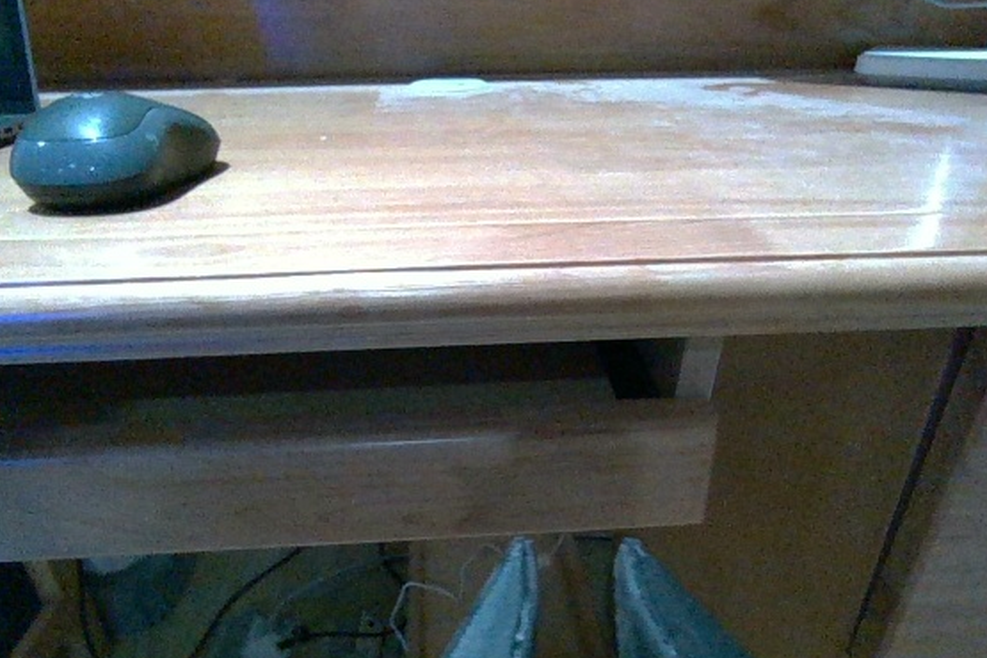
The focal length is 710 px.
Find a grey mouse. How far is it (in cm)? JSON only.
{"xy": [95, 150], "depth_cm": 26.4}
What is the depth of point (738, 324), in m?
0.226
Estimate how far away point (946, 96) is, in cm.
53.3
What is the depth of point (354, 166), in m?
0.338
